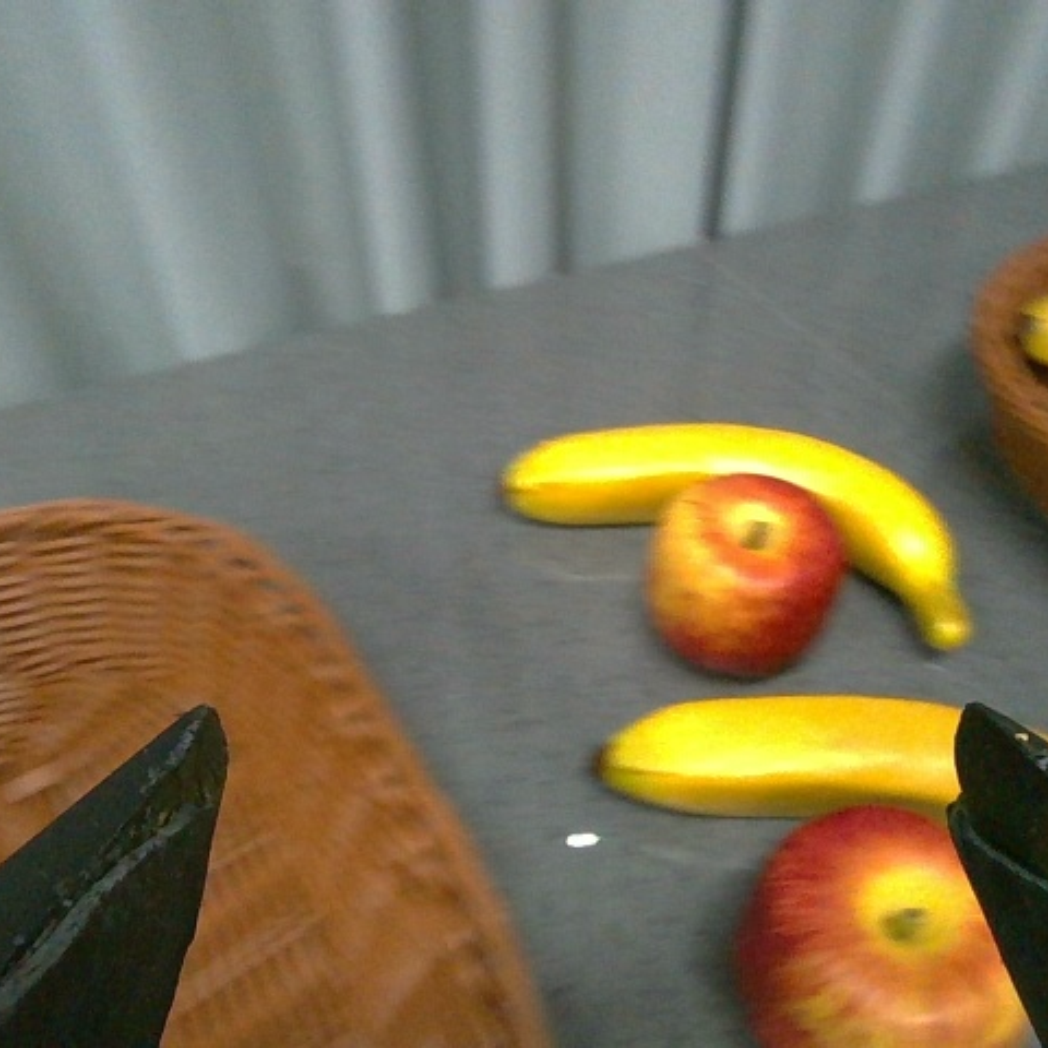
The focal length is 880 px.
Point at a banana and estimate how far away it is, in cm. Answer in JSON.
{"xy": [780, 754], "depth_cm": 26.6}
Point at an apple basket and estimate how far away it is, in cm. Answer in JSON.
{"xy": [31, 638], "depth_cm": 31.6}
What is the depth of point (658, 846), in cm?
27.9
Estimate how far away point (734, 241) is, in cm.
59.9
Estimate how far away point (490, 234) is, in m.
0.556
